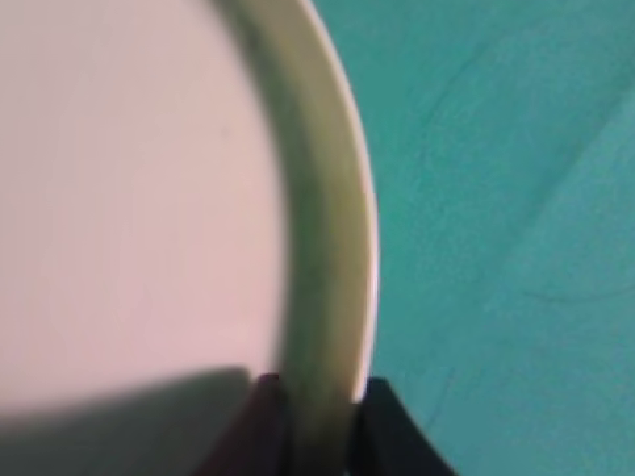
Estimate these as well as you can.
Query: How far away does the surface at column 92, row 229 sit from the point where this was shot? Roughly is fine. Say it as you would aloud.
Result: twelve centimetres
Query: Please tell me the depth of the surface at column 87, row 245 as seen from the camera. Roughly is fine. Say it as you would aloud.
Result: twelve centimetres
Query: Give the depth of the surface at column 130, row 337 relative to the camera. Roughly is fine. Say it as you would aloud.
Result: twelve centimetres
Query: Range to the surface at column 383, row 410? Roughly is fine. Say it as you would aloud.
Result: ten centimetres
